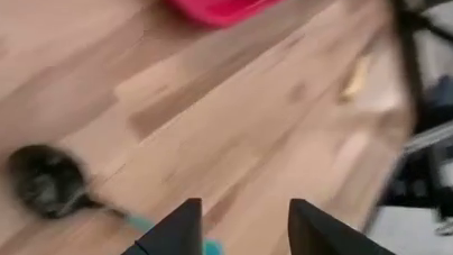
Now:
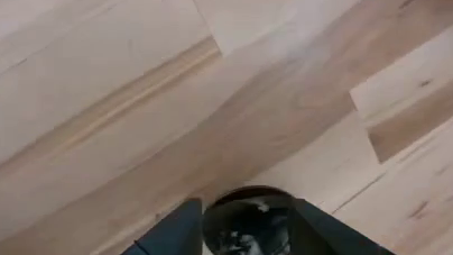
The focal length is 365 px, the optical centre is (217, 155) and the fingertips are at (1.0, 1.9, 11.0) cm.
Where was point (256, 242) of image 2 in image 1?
[54, 190]
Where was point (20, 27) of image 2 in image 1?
out of view
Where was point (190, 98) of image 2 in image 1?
out of view
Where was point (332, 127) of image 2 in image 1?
[103, 112]
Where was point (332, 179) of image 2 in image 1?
[107, 151]
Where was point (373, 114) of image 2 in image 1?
[132, 105]
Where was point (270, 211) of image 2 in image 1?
[63, 165]
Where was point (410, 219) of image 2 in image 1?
[165, 182]
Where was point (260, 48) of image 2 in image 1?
[39, 54]
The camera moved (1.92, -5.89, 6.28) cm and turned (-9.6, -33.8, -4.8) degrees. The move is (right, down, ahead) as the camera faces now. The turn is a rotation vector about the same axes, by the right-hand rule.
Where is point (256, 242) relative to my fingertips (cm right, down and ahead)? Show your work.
Match in image 1: (54, 190)
Lens distortion: small
With the camera's turn undone = (54, 190) rotated by (9.6, 33.8, 4.8) degrees = (280, 123)
Parallax in y = 123 - 242 = -119 px
Pixels from centre = 123 - 155 = -32 px
Depth = (focal length * move down - pixels from centre * move ahead) / parallax = (365 * (-5.89) - (-32) * 6.28) / (-119) = (-2149.85 - (-200.96)) / (-119) = -1948.89 / (-119) = 16.4 cm
Right of the camera = (x - centre x) * depth / focal length = (256 - 217) * 16.4 / 365 = 1.8 cm
Down from the camera = (y - centre y) * depth / focal length = (242 - 155) * 16.4 / 365 = 3.9 cm
From the fingertips = (right, down, depth) - fingertips = (1.8, 3.9, 16.4) - (1.0, 1.9, 11.0) = (0.8, 2.0, 5.4) cm
Would the fingertips close on that exact spot? no
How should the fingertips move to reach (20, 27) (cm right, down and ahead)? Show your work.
Match in image 1: out of view, so can't triangulate
Depth ~ 14.8 cm
Right of the camera = (x - centre x) * depth / focal length = (20 - 217) * 14.8 / 365 = -8.0 cm
Down from the camera = (y - centre y) * depth / focal length = (27 - 155) * 14.8 / 365 = -5.2 cm
From the fingertips = (right, down, depth) - fingertips = (-8.0, -5.2, 14.8) - (1.0, 1.9, 11.0) = (-9.0, -7.1, 3.8) cm
Would the fingertips close on that exact spot? no
